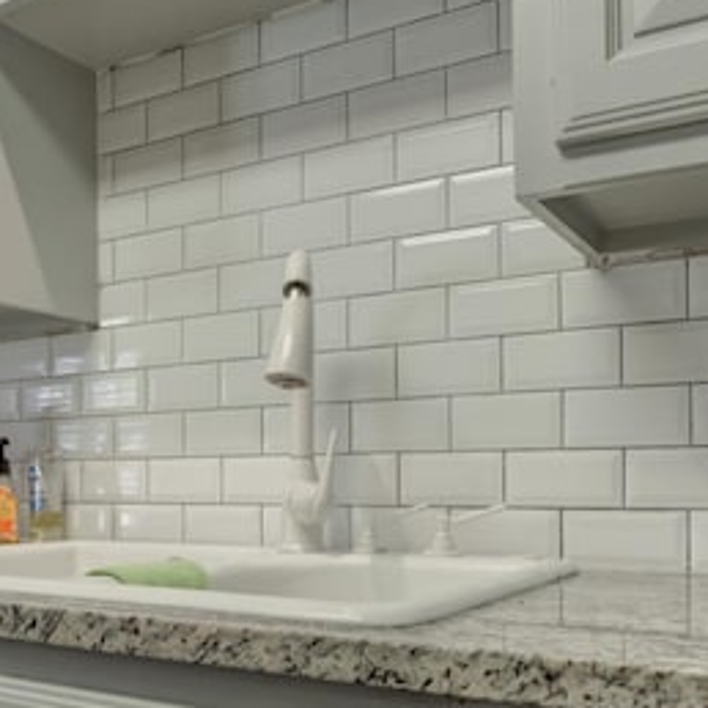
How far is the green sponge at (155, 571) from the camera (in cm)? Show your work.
Endpoints: (88, 571), (209, 576)
Actual span ≈ 15.2 cm
Span in pixels = √((209 − 88)² + (576 − 571)²) = 121 px
Focal length ≈ 960 px
Depth = focal length × actual span ÷ span in pixels = 960 × 15.2 ÷ 121 = 120.6 cm
